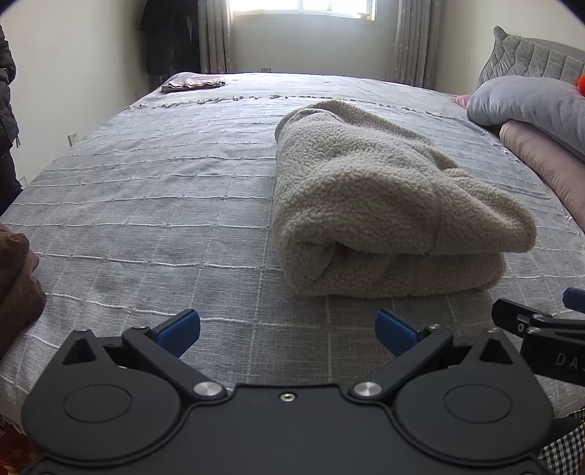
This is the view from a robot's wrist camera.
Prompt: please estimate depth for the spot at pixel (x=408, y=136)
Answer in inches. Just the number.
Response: 14.1

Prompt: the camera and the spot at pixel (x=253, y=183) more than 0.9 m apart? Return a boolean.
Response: False

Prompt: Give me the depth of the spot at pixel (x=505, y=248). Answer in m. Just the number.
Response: 0.192

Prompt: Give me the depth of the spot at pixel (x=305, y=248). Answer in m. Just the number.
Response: 0.210

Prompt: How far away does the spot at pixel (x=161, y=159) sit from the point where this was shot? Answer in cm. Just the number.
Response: 49.7

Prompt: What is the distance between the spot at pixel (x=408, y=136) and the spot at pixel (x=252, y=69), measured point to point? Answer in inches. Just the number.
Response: 92.9

